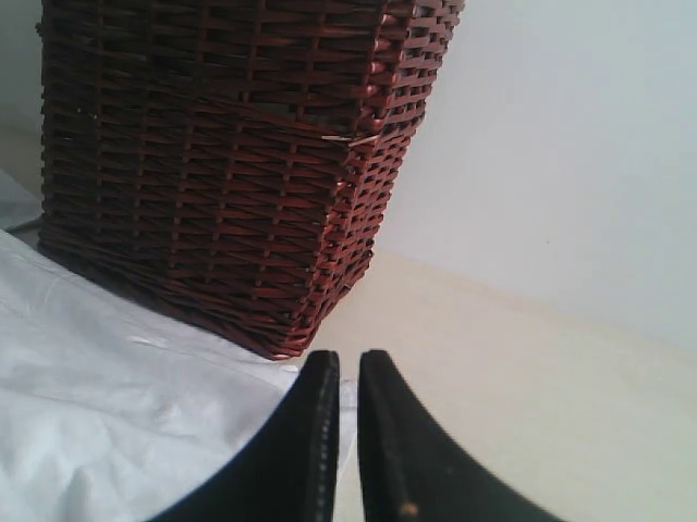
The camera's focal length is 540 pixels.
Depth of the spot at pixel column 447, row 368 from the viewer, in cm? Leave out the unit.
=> 50.5
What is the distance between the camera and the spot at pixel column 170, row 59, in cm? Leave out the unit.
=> 38.6
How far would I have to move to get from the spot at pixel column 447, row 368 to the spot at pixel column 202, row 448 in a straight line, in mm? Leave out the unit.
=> 245
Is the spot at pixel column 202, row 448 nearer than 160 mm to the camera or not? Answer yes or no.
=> no
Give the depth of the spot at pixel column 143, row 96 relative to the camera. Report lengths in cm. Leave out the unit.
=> 40.5
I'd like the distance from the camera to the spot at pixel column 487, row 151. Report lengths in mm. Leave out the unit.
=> 636
